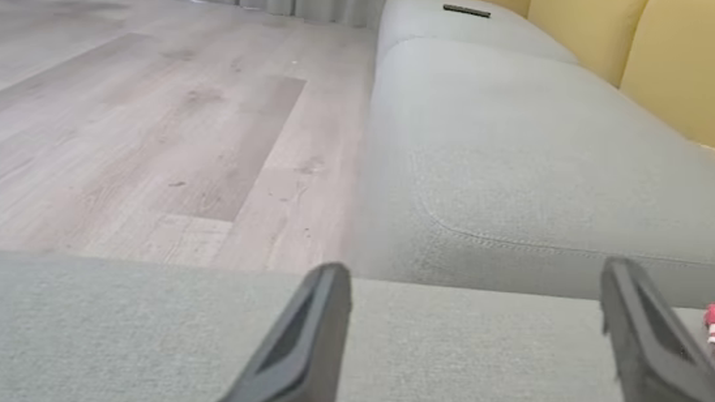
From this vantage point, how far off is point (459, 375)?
Roughly 35 centimetres from the viewpoint.
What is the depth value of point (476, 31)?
172 centimetres or so.
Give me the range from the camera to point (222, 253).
Depth: 120 centimetres.
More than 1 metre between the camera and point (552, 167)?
no
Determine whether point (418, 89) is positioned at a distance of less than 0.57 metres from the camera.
no
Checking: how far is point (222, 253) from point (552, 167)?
Roughly 67 centimetres in a straight line.
